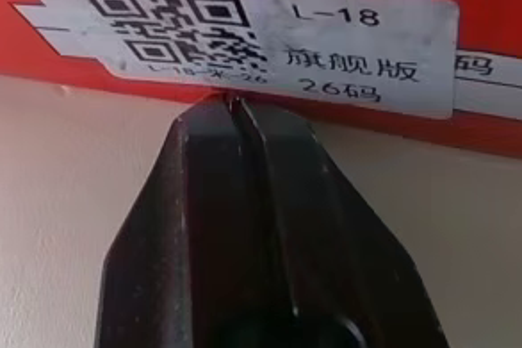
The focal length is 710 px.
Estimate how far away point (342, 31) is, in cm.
7.0
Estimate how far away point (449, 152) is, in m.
0.093
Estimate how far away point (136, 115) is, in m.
0.113
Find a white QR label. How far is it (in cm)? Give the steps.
Pixel: (246, 41)
Edge pixels: (21, 13), (453, 60)
Size in the image = sqrt((453 - 21)^2 + (60 - 13)^2) = 435 px
Real size ≈ 5.0 cm
Depth = focal length * real size / size in the image = 710 * 5.0 / 435 = 8.2 cm
